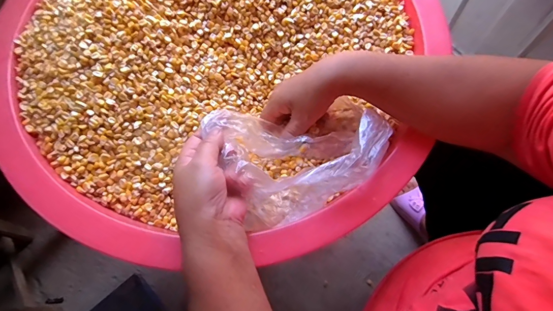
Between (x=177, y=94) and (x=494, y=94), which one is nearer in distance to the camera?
(x=494, y=94)

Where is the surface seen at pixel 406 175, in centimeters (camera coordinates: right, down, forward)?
(14.7, 2.3, 36.5)

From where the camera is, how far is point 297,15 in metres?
0.47

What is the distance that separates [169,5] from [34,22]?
0.627ft

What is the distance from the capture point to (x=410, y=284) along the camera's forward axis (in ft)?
1.21

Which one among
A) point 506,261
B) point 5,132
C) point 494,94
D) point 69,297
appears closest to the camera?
point 506,261

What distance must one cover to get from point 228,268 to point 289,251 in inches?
2.97

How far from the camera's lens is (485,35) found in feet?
2.70

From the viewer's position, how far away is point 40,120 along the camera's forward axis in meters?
0.39

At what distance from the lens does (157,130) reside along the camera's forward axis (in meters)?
0.41

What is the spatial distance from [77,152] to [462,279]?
0.44 metres

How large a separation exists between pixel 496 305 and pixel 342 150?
211mm

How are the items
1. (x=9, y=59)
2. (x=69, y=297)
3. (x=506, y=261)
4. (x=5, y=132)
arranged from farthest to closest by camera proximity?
1. (x=69, y=297)
2. (x=9, y=59)
3. (x=5, y=132)
4. (x=506, y=261)

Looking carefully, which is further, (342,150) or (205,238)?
(342,150)

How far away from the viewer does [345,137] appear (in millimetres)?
391

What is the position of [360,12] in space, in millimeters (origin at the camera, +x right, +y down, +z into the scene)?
(120, -206, 468)

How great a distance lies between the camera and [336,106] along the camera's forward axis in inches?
17.19

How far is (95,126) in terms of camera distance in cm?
39.3

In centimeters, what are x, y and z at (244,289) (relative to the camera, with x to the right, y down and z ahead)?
(-2.8, 11.9, 28.8)

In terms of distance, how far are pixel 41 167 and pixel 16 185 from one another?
0.03 meters

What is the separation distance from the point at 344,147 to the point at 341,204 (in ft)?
0.24

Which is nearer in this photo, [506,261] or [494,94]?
[506,261]

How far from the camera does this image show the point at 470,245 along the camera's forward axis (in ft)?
1.24
